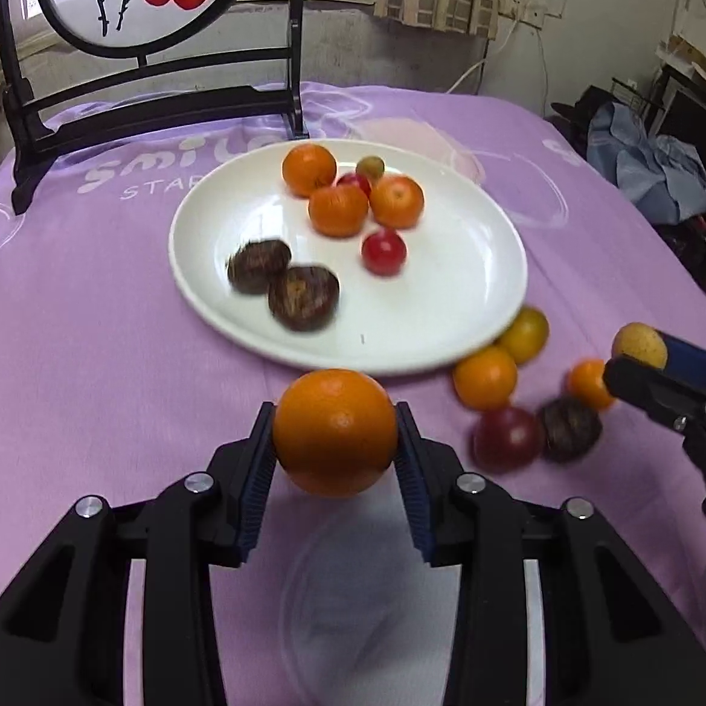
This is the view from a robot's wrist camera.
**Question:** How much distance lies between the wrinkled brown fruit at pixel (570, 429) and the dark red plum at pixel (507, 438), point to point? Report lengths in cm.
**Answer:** 5.5 centimeters

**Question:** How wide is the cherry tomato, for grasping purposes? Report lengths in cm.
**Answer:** 3.1 centimeters

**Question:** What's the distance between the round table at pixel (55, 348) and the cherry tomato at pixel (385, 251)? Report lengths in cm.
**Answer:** 23.7 centimeters

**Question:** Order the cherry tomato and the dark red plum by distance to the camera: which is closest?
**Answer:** the dark red plum

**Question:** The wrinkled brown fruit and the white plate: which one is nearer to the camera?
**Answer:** the wrinkled brown fruit

